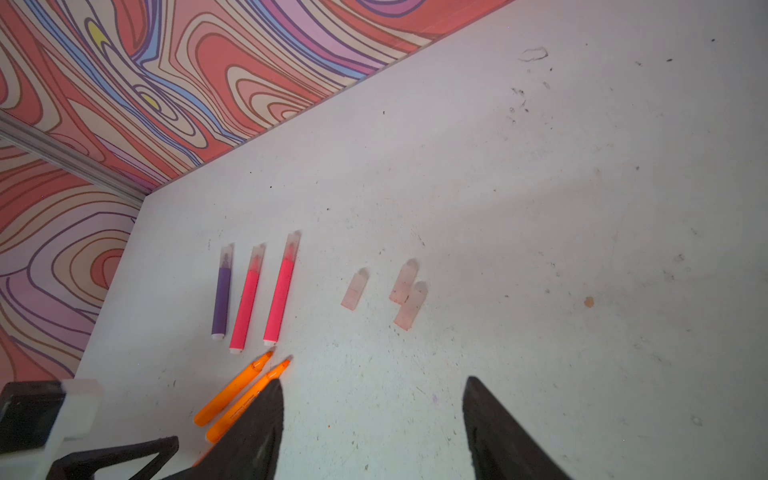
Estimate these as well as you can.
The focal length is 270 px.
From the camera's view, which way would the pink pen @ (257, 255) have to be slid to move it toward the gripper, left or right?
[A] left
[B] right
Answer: [B]
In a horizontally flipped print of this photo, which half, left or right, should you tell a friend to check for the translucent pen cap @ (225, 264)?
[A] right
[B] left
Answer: [A]
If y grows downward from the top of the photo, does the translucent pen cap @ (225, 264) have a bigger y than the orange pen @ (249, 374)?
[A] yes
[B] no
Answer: [B]
